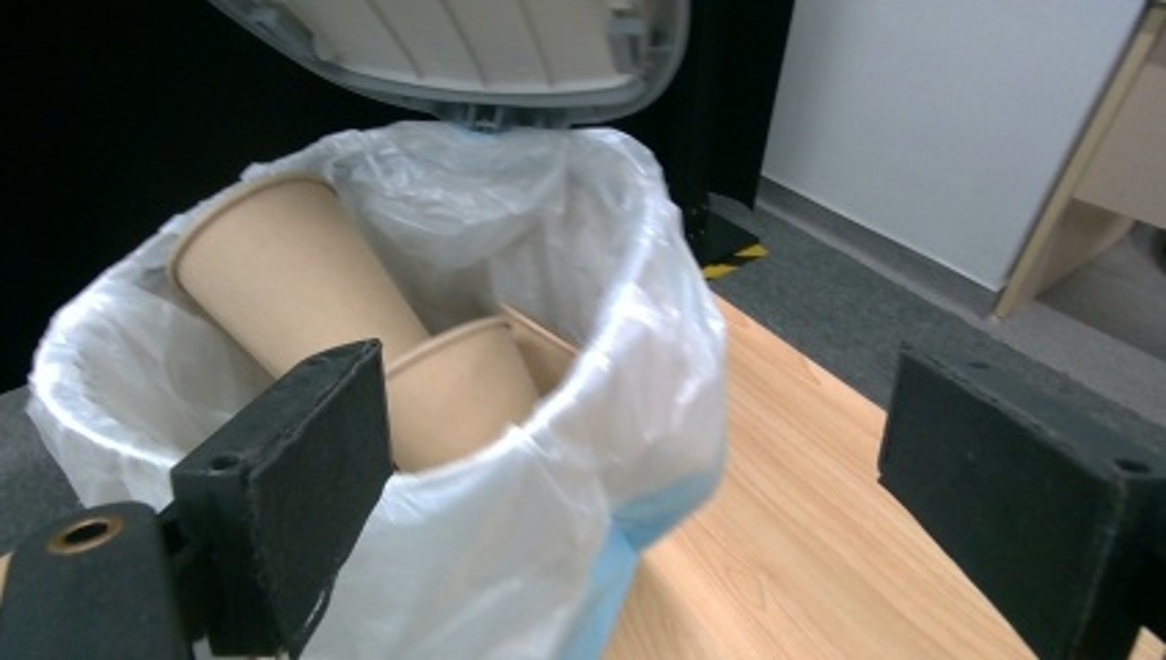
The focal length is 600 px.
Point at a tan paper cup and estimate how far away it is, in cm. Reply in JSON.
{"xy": [276, 268], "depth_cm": 21.3}
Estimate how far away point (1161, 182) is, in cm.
107.6
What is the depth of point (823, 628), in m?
0.341
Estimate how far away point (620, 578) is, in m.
0.226
